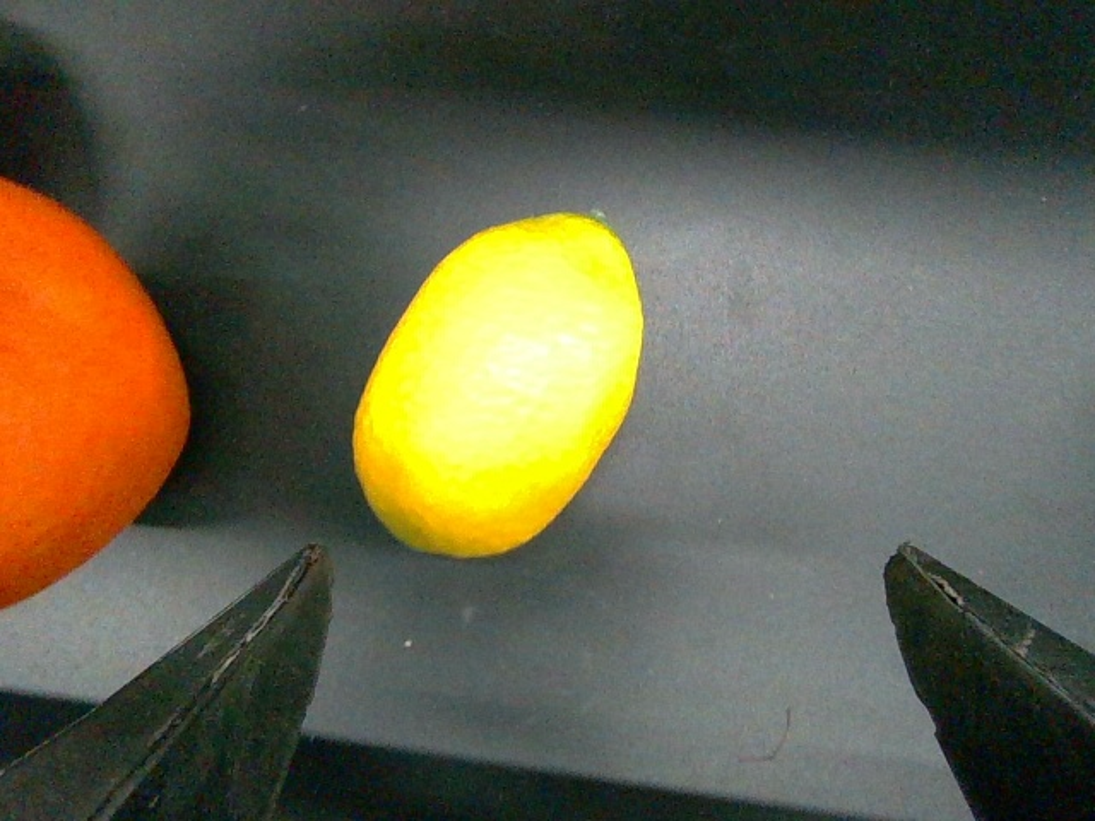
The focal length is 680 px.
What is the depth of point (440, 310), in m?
0.136
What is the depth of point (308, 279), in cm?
18.6
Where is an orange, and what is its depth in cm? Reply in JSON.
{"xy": [77, 402], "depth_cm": 13.3}
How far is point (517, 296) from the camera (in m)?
0.133
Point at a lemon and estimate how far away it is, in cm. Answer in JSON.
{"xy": [500, 385], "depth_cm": 13.0}
